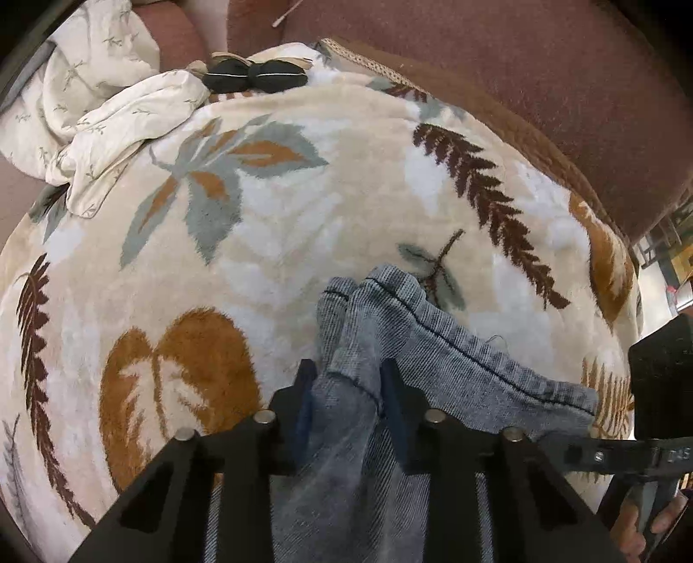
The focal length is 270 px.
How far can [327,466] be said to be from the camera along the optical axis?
0.098 metres

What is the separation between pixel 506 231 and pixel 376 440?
0.176 m

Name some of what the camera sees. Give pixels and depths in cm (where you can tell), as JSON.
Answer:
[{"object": "leaf-patterned fleece blanket", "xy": [260, 260], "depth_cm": 14.1}, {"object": "maroon sofa", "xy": [519, 87]}]

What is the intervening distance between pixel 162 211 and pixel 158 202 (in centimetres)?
1.2

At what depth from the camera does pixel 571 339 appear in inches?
5.97

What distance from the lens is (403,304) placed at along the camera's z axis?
0.129 m

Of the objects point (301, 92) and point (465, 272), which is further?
point (301, 92)

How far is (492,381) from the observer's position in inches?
5.02

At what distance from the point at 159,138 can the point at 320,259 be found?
200 millimetres

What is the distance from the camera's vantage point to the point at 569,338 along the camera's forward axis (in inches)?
5.97

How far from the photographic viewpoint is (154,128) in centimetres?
15.2

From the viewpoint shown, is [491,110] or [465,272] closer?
[465,272]

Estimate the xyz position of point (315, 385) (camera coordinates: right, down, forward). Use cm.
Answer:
(-1.3, 3.6, 10.6)

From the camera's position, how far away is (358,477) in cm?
10.1

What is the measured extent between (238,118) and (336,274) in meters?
0.173

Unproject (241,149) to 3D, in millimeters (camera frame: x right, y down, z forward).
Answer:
(-79, -113, 167)

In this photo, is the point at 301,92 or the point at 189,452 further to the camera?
the point at 301,92

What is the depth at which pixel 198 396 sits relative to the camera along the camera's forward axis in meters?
0.111
